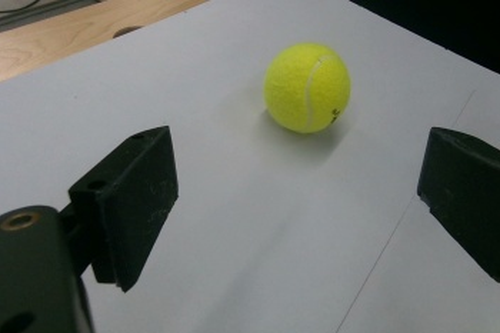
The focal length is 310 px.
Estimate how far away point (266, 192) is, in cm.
21.7
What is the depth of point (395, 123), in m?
0.28
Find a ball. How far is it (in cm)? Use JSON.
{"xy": [306, 87], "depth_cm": 21.1}
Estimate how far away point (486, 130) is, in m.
0.30
